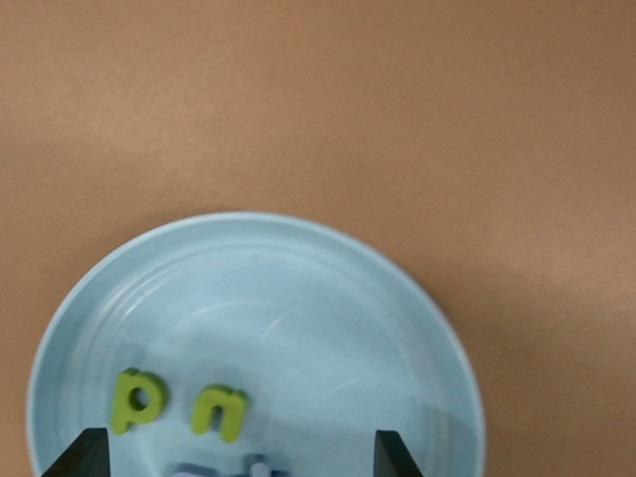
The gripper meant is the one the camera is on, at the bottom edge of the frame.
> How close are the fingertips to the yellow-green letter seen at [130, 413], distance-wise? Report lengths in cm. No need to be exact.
I'd put it at 8 centimetres.
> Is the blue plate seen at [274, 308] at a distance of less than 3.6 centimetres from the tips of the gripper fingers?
no
